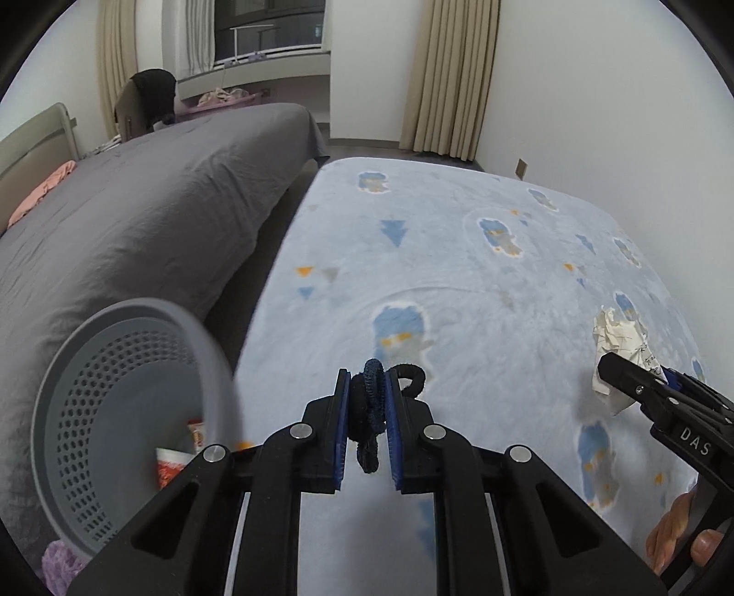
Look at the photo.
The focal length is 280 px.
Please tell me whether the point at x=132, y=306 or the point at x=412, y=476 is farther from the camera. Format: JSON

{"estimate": "point at x=132, y=306"}

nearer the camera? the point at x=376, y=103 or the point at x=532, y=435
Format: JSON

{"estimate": "point at x=532, y=435"}

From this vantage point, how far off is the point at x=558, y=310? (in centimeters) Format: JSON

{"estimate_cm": 26.1}

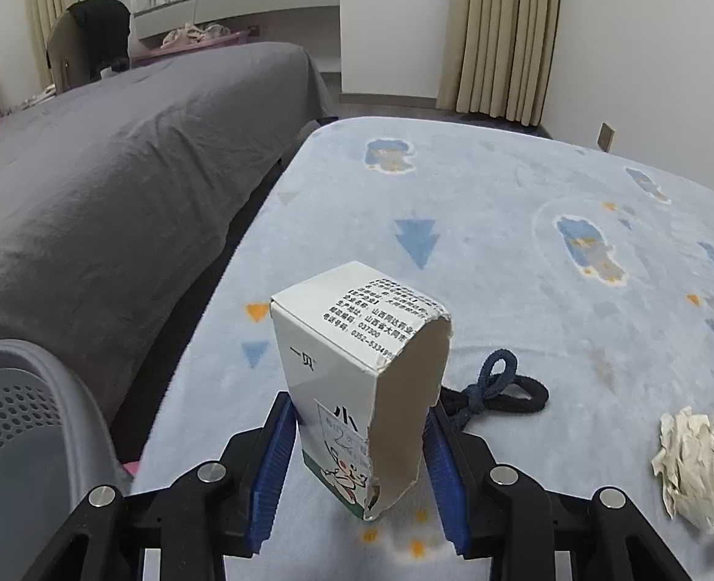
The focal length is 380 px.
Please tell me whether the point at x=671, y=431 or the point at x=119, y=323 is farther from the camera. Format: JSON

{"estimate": "point at x=119, y=323"}

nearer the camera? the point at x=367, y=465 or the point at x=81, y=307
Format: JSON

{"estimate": "point at x=367, y=465"}

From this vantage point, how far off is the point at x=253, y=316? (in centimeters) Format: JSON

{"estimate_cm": 21.2}

